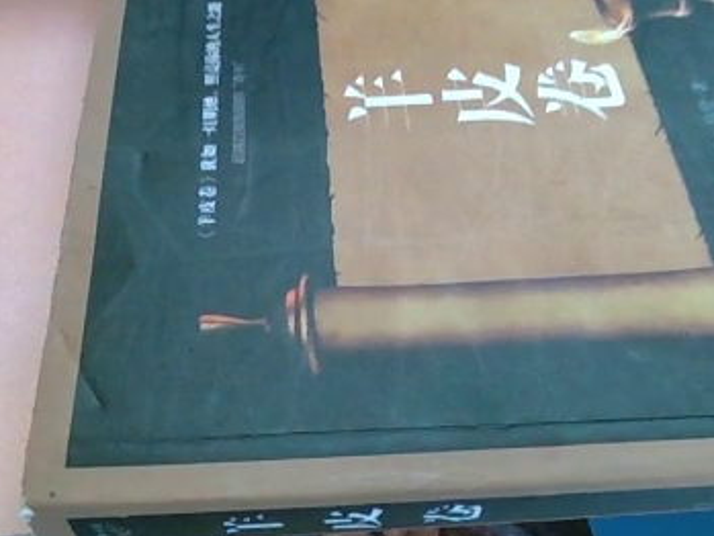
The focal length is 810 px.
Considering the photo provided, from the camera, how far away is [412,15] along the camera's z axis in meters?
0.16

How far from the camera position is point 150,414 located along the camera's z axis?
11.0 centimetres

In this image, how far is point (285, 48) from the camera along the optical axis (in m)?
0.16

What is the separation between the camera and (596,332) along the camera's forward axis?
0.12 m

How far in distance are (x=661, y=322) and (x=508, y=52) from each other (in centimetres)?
6.2

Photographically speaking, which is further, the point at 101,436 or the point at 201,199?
the point at 201,199

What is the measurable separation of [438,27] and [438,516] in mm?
94

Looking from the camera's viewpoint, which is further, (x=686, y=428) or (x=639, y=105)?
(x=639, y=105)

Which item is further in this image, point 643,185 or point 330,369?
point 643,185

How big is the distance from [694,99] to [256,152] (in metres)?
0.08

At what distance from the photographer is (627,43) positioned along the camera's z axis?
0.511 feet

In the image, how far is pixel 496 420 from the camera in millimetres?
112

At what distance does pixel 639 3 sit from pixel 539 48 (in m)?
0.02

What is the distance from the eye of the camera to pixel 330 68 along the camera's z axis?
15.3cm

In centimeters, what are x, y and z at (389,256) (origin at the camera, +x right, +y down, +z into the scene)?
(0.5, -0.2, 12.8)

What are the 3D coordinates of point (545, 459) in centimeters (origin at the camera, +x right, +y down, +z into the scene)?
(2.5, 2.6, 10.9)

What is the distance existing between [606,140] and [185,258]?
0.245ft

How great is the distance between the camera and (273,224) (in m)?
0.13

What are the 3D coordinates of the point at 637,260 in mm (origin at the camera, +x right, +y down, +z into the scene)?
(43, -1, 127)

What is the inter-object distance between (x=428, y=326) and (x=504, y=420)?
0.02 metres

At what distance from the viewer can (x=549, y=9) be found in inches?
6.37
